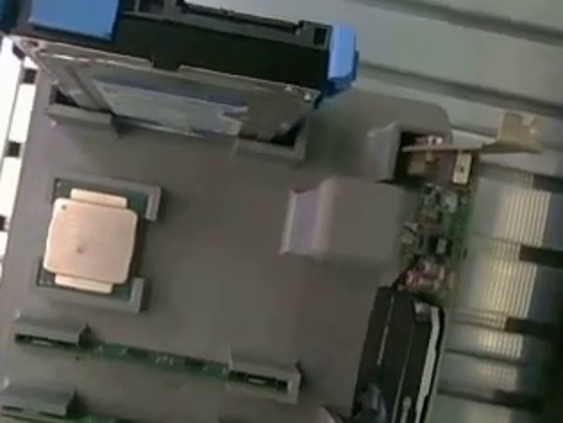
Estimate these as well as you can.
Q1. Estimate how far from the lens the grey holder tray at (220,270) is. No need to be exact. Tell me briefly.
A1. The z-distance from the camera to the grey holder tray at (220,270) is 37 centimeters.

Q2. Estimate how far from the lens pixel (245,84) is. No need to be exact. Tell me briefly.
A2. The z-distance from the camera to pixel (245,84) is 23 centimeters.

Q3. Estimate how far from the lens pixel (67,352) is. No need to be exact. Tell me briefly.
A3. The z-distance from the camera to pixel (67,352) is 34 centimeters.

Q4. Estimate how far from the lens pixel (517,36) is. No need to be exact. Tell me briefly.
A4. The z-distance from the camera to pixel (517,36) is 40 centimeters.

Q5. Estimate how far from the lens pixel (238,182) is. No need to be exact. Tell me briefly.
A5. The z-distance from the camera to pixel (238,182) is 37 centimeters.

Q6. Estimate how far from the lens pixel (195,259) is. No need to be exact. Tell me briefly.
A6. The z-distance from the camera to pixel (195,259) is 36 centimeters.

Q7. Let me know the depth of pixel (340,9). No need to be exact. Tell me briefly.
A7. Pixel (340,9) is at a depth of 39 centimeters.

